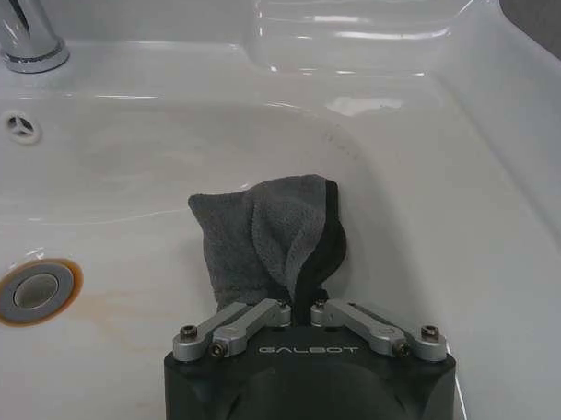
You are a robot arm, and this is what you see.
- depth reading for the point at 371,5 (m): 0.32
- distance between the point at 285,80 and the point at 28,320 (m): 0.28
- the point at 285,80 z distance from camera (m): 0.30
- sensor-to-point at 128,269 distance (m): 0.31
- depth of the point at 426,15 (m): 0.32
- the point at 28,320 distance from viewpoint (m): 0.28
